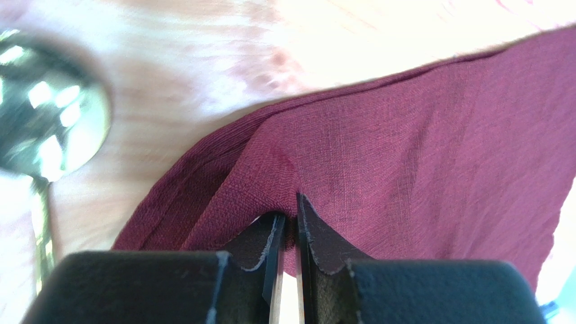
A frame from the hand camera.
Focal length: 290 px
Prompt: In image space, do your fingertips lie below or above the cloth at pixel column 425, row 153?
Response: Below.

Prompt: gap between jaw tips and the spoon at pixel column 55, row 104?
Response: Roughly 4.0 inches.

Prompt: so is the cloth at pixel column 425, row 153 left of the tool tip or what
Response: No.

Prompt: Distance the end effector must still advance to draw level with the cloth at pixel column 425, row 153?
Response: Roughly 2.1 inches.

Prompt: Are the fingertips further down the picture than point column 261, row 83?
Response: Yes.

